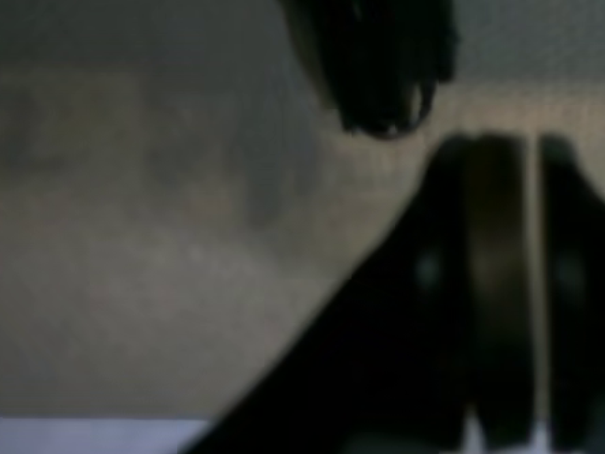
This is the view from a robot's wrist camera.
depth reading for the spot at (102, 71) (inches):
30.8
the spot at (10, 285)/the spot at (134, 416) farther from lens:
spot at (134, 416)
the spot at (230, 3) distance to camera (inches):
27.4
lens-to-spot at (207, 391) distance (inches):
44.9
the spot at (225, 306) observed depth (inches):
39.1
